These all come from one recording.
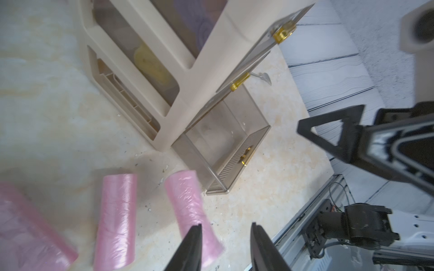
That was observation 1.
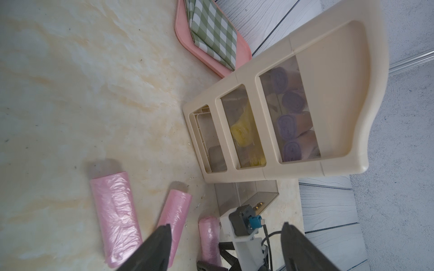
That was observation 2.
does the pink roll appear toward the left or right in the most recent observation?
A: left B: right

A

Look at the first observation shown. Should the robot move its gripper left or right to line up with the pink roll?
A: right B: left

B

